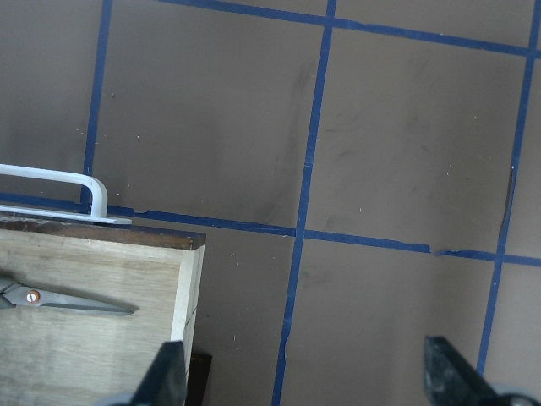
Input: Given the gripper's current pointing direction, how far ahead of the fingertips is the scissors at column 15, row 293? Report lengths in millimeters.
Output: 151 millimeters along the approach axis.
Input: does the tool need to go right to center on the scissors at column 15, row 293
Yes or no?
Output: No
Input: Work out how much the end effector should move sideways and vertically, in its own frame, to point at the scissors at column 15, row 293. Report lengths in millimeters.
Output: Move the gripper 221 millimeters to the left and 31 millimeters down.
